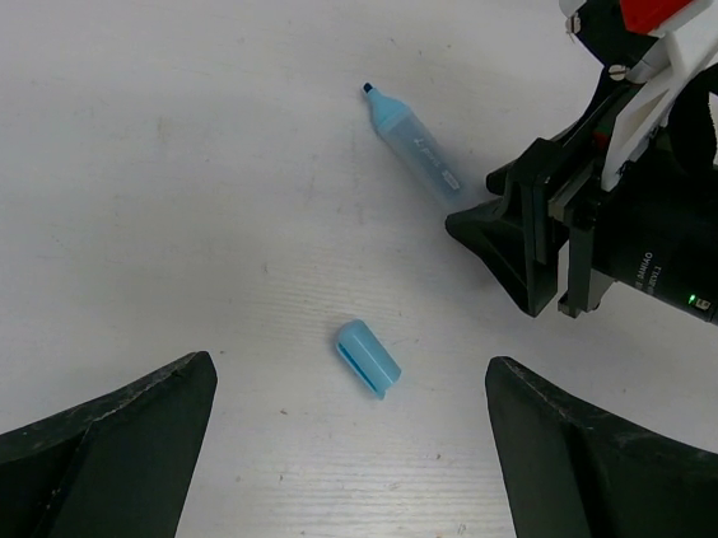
> Are my fingertips within 91 mm of the marker located at (396, 124)? True or false?
False
